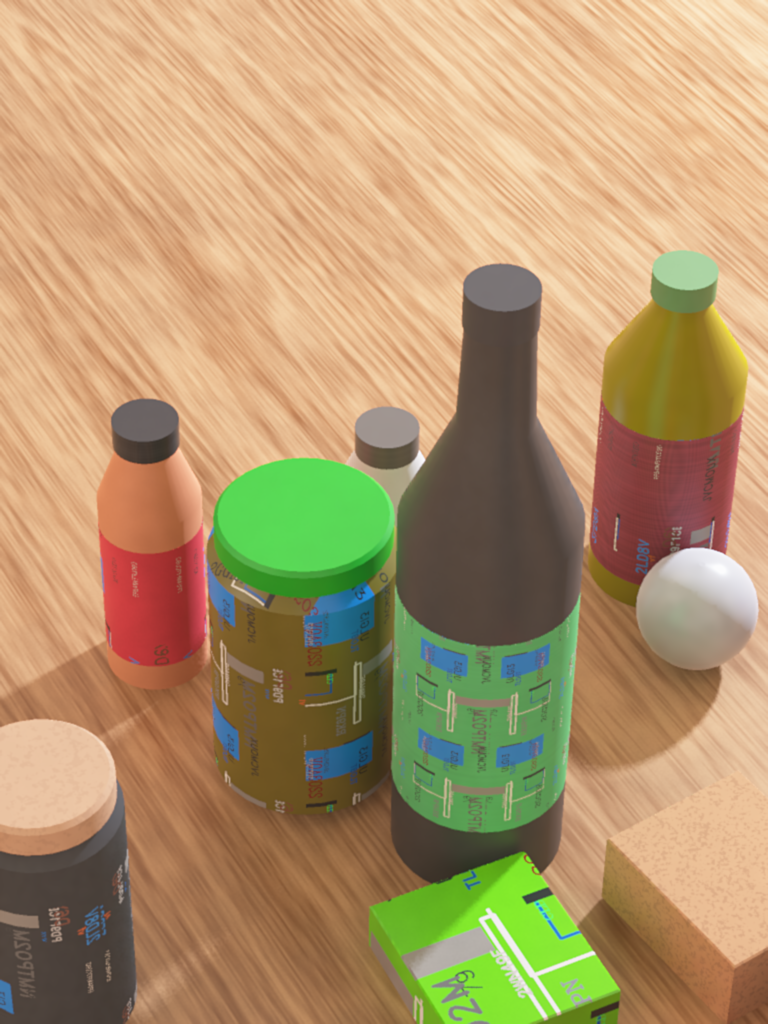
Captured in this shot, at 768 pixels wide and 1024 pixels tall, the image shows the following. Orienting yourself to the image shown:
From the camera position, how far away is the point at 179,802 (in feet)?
4.25

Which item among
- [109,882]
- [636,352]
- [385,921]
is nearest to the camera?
[109,882]

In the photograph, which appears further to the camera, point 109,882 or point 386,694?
point 386,694

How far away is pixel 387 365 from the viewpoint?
1.53m

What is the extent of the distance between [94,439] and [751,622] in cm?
36.2

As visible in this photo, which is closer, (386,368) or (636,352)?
(636,352)

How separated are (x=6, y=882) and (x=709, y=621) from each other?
1.231 ft

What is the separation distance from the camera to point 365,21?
1.79m

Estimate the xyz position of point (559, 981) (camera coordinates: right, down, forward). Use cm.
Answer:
(7.2, 19.3, 118.7)

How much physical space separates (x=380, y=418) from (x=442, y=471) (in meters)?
0.20

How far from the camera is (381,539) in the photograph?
1208mm

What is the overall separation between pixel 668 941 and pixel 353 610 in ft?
0.63

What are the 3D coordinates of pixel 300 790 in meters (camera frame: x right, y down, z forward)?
(-0.037, 0.123, 1.272)

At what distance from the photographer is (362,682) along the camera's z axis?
4.067ft

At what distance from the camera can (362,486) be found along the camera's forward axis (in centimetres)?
123.3

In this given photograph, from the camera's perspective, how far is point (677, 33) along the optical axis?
5.847 ft

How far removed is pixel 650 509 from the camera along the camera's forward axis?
1351 millimetres
